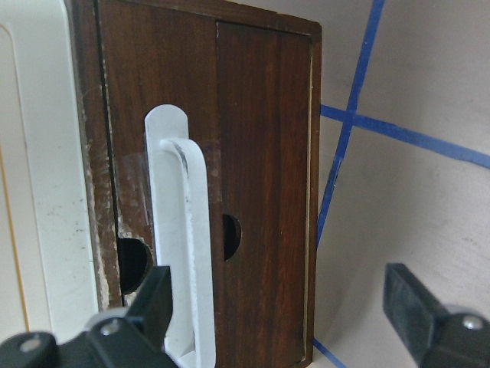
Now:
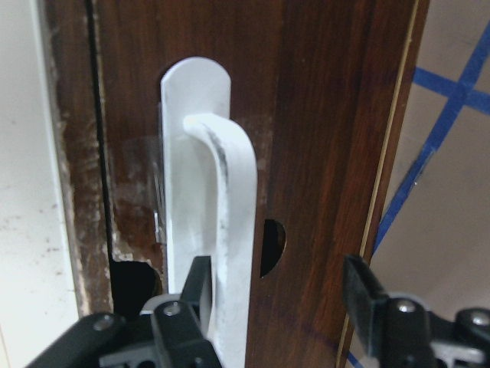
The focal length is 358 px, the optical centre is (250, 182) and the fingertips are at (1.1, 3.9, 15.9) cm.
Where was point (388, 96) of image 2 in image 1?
[303, 125]
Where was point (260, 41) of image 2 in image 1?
[204, 93]
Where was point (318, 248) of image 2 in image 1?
[269, 239]
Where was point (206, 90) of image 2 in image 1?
[172, 123]
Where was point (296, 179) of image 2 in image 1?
[243, 184]
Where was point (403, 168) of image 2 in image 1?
[325, 176]
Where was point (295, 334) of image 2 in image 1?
[261, 315]
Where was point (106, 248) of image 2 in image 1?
[114, 228]
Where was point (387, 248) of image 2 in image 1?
[326, 241]
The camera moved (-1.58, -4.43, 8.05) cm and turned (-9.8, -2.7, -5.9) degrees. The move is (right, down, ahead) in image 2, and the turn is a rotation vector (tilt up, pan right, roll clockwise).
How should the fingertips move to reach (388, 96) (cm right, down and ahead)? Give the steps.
Same point in image 1: (303, 125)
Lens distortion: small
Without the rotation = (303, 125) rotated by (9.8, 2.7, 5.9) degrees = (332, 66)
Parallax in x = 332 - 388 = -56 px
Pixels from centre = 332 - 250 = 82 px
Depth = (focal length · move right - pixels from centre · move ahead) / parallax = (358 · (-1.58) - 82 · 8.05) / (-56) = (-565.64 - 660.1) / (-56) = -1225.74 / (-56) = 21.9 cm
Right of the camera = (x - centre x) · depth / focal length = (388 - 250) · 21.9 / 358 = 8.4 cm
Down from the camera = (y - centre y) · depth / focal length = (96 - 182) · 21.9 / 358 = -5.3 cm
From the fingertips = (right, down, depth) - fingertips = (8.4, -5.3, 21.9) - (1.1, 3.9, 15.9) = (7.3, -9.2, 6.0) cm
Between the fingers? no
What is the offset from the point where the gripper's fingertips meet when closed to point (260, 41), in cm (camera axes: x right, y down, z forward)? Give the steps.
Same point in image 1: (204, 93)
Lens distortion: small
Without the rotation = (204, 93) rotated by (9.8, 2.7, 5.9) degrees = (232, 21)
Parallax in x = 232 - 260 = -28 px
Pixels from centre = 232 - 250 = -18 px
Depth = (focal length · move right - pixels from centre · move ahead) / parallax = (358 · (-1.58) - (-18) · 8.05) / (-28) = (-565.64 - (-144.9)) / (-28) = -420.74 / (-28) = 15.0 cm
Right of the camera = (x - centre x) · depth / focal length = (260 - 250) · 15.0 / 358 = 0.4 cm
Down from the camera = (y - centre y) · depth / focal length = (41 - 182) · 15.0 / 358 = -5.9 cm
From the fingertips = (right, down, depth) - fingertips = (0.4, -5.9, 15.0) - (1.1, 3.9, 15.9) = (-0.7, -9.8, -0.9) cm
Between the fingers? no
